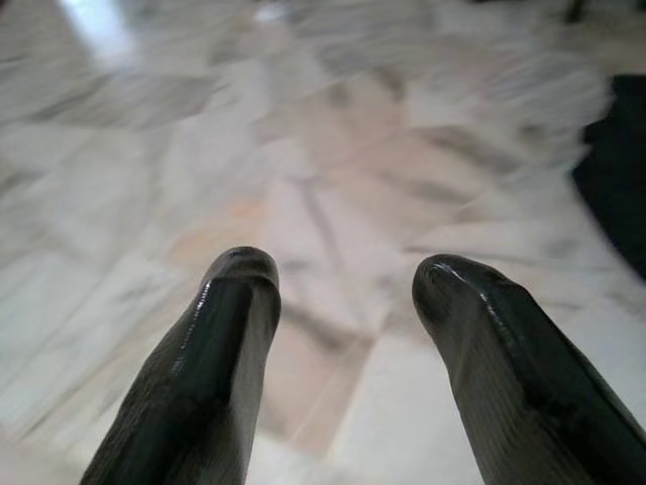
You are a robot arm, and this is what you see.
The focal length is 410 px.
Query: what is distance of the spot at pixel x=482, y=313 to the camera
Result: Roughly 7.2 cm.
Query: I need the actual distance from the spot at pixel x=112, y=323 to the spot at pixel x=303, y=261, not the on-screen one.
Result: Around 44.0 cm.
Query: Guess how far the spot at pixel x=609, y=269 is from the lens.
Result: About 87.1 cm from the camera.
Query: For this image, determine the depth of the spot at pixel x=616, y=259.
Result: It's about 88.3 cm away.
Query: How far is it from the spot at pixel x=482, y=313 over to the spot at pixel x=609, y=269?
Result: 98.3 cm or so.
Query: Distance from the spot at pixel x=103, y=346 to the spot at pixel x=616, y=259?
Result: About 111.4 cm, straight-line.
